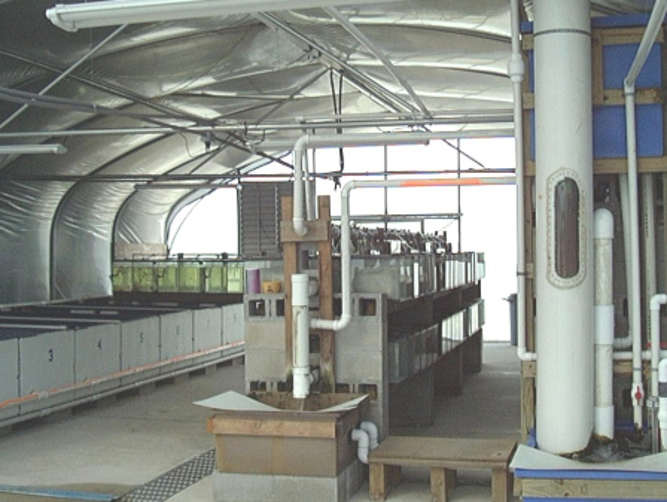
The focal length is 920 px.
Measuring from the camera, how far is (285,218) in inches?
295

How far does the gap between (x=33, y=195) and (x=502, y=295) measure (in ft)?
29.6

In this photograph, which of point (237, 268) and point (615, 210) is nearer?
point (615, 210)

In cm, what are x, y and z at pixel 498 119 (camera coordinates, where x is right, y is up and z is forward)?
(175, 139, 975)

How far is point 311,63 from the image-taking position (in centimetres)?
1060

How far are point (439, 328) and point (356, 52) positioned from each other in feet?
10.5

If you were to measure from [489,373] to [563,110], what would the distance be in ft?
26.1

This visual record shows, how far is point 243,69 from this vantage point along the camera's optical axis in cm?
1109

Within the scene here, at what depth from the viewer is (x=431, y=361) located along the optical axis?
30.7ft

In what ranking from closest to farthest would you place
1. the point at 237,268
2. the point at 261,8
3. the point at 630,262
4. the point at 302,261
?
the point at 261,8
the point at 630,262
the point at 302,261
the point at 237,268

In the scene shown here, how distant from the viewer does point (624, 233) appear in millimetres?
6477

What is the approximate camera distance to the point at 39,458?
25.6ft

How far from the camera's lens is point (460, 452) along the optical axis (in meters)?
6.42

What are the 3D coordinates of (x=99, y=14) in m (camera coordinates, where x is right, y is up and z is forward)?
(-1.24, 1.25, 4.86)

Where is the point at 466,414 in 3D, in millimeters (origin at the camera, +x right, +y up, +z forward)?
(1449, -1782, 9922)

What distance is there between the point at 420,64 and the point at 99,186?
7.30m

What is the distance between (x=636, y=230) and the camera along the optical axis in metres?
5.95

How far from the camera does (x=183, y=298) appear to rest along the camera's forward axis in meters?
15.6

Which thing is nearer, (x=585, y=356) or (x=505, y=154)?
(x=585, y=356)

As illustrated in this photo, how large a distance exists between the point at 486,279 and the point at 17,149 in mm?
10821

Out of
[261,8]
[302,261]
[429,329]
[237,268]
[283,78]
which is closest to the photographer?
[261,8]

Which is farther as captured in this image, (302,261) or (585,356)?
(302,261)

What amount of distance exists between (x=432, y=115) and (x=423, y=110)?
6.2 inches
